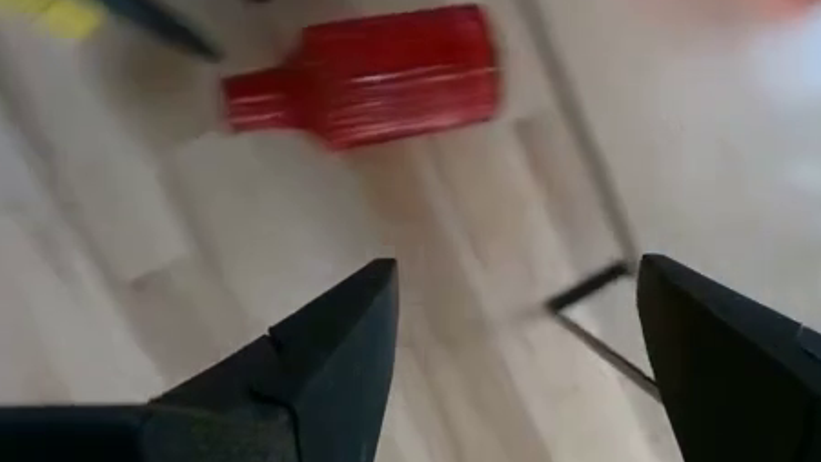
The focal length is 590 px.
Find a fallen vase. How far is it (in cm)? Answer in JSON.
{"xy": [366, 79], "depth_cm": 25.9}
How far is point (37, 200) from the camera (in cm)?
27.9
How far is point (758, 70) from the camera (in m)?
0.205
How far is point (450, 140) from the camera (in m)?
0.328
